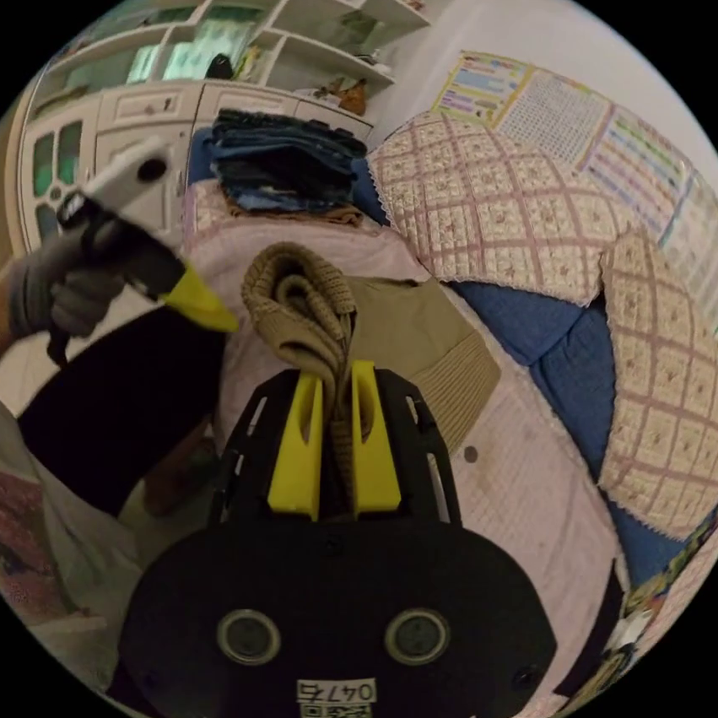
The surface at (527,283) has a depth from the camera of 47 cm.
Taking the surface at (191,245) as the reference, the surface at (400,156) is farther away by 27 cm.
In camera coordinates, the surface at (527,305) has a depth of 49 cm.
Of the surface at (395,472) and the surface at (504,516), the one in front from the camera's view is the surface at (395,472).
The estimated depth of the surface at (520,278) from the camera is 48 cm.
